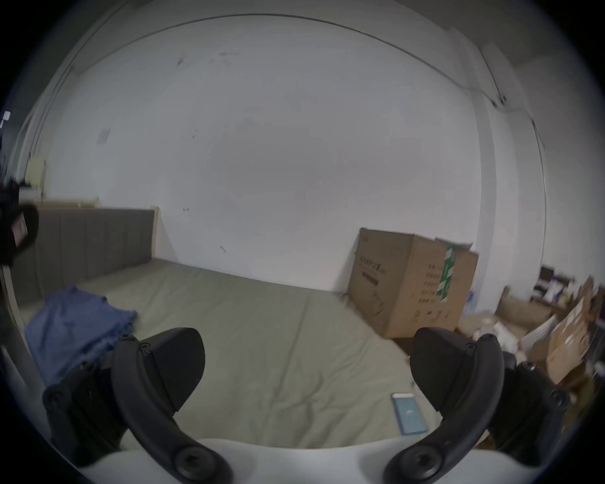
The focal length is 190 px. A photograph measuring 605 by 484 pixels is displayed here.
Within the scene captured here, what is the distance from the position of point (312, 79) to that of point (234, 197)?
1143 mm

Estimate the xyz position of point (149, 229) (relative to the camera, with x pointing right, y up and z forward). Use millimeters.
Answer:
(-1090, 91, 1027)

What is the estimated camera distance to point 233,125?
1.112 metres

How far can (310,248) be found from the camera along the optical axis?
4.128 feet

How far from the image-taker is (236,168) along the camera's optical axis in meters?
1.154

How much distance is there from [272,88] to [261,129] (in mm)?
396

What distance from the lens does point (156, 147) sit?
1.058m

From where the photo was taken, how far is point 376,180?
1.243 metres

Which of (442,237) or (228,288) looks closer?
(228,288)

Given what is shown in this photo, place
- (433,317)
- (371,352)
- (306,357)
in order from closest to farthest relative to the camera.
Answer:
(306,357), (371,352), (433,317)

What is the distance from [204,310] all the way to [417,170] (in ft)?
5.599

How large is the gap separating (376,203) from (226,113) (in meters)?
1.302

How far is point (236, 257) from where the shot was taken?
1.218m

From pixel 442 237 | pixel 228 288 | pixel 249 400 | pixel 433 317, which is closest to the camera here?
pixel 249 400

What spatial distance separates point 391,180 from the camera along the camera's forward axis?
4.106 feet

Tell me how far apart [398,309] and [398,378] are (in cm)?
32.0

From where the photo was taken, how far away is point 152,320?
49.0cm

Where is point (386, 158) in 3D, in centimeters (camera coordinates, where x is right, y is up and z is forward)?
(63.5, 63.9, 123.0)

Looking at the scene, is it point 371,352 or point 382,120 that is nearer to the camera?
point 371,352

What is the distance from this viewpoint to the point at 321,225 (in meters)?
1.249

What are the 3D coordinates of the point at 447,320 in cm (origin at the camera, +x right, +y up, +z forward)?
(78.0, -42.3, 74.5)

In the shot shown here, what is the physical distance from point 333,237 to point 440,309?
81.3cm

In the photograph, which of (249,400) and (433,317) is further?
(433,317)
